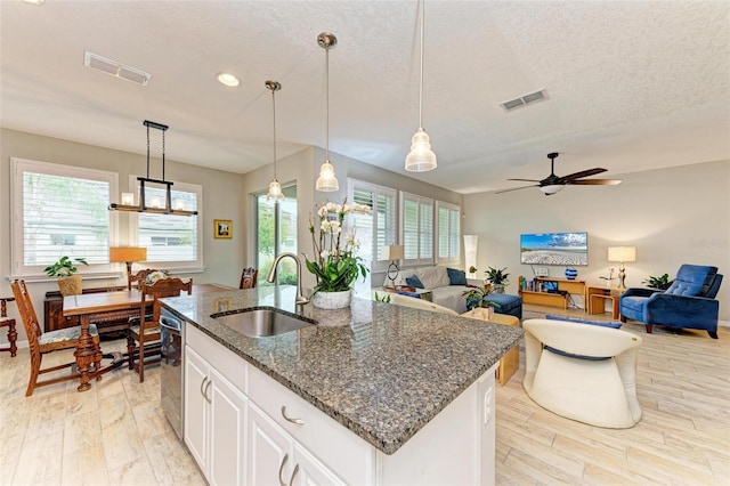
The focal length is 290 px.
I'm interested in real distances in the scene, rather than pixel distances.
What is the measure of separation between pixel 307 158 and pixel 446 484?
389 centimetres

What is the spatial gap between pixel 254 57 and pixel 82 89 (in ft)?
5.87

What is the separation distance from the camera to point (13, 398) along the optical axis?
2451 millimetres

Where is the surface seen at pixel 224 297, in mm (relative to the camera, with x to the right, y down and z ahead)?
(-1097, 422, 2268)

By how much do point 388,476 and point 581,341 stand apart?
215 cm

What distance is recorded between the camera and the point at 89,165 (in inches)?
158

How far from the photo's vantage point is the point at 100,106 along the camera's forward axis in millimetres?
2947

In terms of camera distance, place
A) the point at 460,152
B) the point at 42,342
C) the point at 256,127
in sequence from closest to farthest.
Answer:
the point at 42,342 < the point at 256,127 < the point at 460,152

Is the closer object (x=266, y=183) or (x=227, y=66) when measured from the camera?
(x=227, y=66)

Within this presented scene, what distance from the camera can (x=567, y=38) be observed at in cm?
194

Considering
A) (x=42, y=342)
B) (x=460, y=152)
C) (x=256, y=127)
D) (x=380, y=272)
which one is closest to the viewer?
(x=42, y=342)

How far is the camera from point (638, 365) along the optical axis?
320 cm

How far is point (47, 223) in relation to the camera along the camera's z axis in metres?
3.73

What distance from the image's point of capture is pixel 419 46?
2.02 meters

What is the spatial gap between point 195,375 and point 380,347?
117 centimetres

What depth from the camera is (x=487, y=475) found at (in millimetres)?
1280

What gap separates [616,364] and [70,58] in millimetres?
4763

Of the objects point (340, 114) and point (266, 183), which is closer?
point (340, 114)

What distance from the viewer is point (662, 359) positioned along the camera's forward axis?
334 cm

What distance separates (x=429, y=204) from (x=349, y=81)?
4.29 m

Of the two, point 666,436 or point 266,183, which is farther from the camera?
point 266,183

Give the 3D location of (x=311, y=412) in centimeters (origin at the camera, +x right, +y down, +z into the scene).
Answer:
(-16, 52, 89)

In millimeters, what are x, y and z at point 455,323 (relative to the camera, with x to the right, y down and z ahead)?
(485, 430, 1557)
